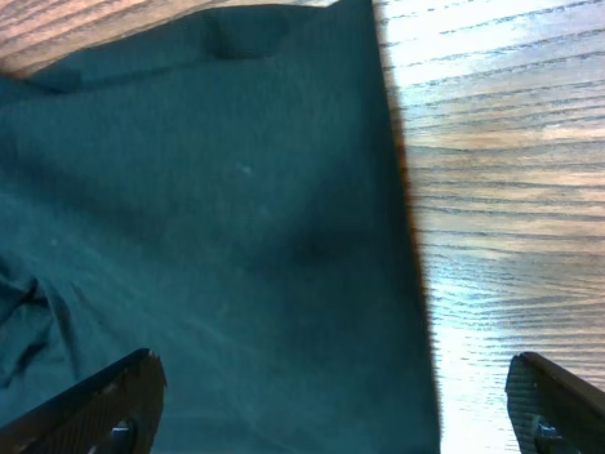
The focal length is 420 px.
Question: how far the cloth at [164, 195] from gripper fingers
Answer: approx 152 millimeters

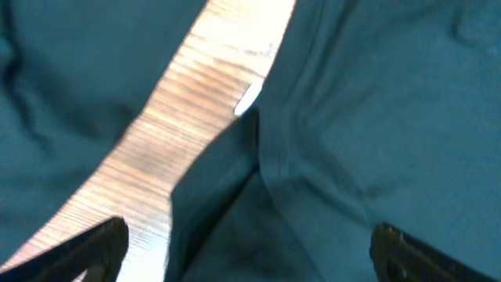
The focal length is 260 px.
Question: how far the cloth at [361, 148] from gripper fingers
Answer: approx 124 millimeters

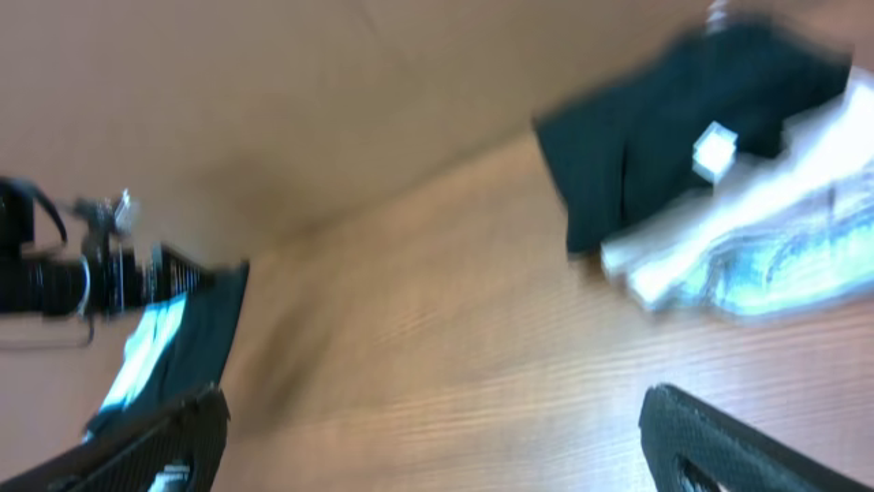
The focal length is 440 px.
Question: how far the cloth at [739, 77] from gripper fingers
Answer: approx 442 millimeters

